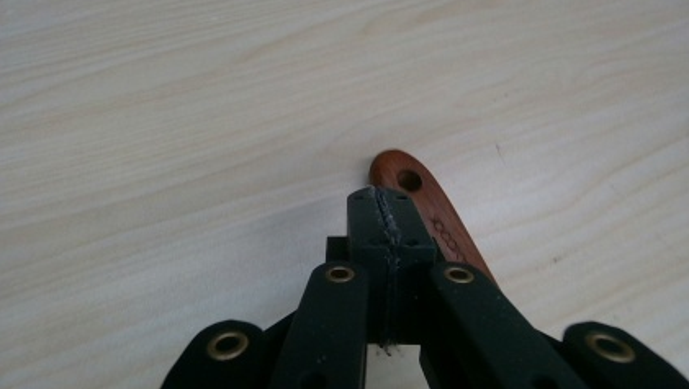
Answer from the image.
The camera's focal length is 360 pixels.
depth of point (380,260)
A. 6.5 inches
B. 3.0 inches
B.
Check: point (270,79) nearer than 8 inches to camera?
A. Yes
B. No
A.
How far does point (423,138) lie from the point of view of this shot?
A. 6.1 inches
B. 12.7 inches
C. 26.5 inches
A.
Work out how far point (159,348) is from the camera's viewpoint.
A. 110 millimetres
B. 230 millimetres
A.
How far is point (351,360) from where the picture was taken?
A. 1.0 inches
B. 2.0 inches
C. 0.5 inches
B.
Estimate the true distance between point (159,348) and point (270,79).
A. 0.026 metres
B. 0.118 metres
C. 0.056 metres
B.
